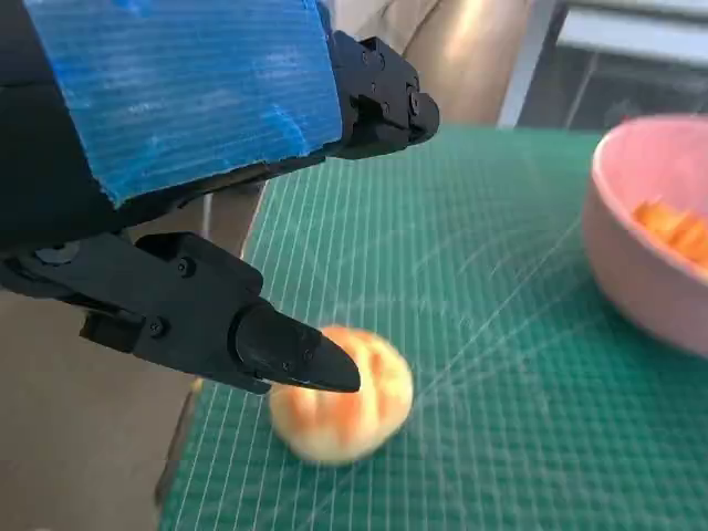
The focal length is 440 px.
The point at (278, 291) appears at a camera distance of 31.6 cm.
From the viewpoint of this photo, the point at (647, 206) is 30.4 cm away.
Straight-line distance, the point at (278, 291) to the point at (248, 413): 9.3 cm.
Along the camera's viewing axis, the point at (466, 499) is 22.9 cm out.
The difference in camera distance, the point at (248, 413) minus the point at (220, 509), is 3.5 cm.
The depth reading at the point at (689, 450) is 25.2 cm.
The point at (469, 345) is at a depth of 29.4 cm.
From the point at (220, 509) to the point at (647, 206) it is 33.3 cm.
